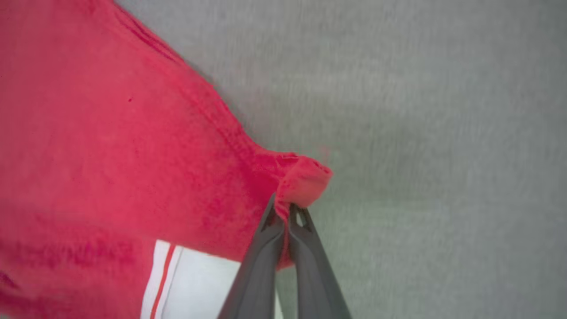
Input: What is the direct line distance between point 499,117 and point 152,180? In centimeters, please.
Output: around 25.6 centimeters
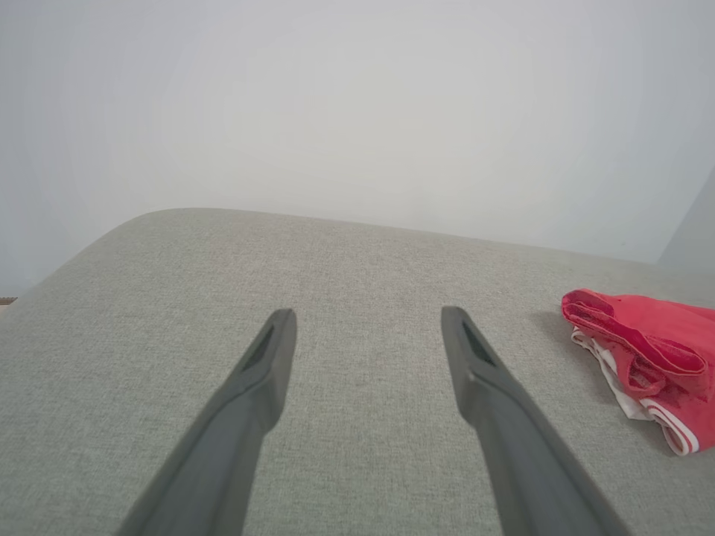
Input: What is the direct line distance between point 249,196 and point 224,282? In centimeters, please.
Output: around 39.8 centimeters
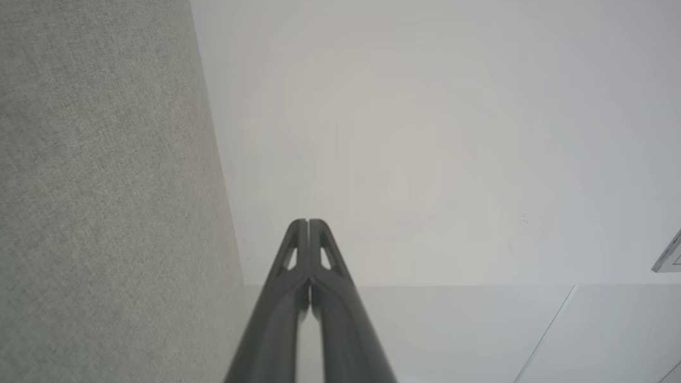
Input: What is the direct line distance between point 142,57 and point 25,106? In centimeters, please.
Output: around 10.9 centimeters
